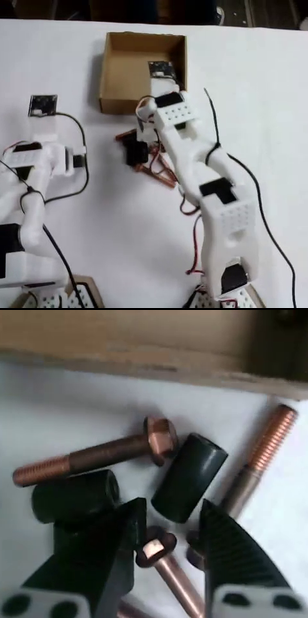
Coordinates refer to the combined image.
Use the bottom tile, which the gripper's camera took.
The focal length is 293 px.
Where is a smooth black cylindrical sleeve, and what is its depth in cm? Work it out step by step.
Position in the image: (188, 476)
Endpoints: (163, 516), (211, 441)
Apparent size = sqrt((211 - 163)^2 + (516 - 441)^2) = 89 px
Real size ≈ 3.9 cm
Depth = focal length * real size / apparent size = 293 * 3.9 / 89 = 12.8 cm
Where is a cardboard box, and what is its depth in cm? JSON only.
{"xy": [107, 337], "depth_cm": 12.6}
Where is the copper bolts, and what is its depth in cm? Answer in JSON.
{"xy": [90, 457], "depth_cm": 13.4}
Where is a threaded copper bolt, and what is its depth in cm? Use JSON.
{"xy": [157, 549], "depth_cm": 13.1}
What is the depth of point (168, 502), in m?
0.126
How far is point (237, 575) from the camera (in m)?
0.087
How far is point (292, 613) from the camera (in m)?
0.072
